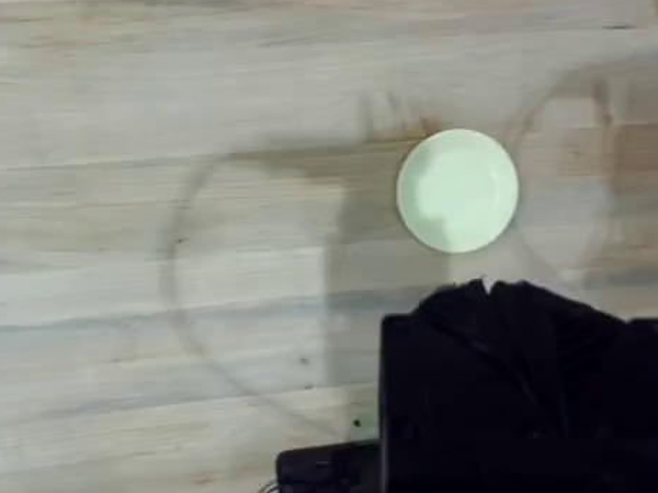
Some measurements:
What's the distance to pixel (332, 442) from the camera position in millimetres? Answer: 513
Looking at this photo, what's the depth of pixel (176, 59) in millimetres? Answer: 473
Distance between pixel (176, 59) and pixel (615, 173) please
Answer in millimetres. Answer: 423
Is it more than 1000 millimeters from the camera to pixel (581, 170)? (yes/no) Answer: no
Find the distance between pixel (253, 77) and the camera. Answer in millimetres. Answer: 475
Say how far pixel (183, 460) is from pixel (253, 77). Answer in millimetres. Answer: 367
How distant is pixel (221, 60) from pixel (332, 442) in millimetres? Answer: 374
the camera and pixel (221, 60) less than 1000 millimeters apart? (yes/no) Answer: yes
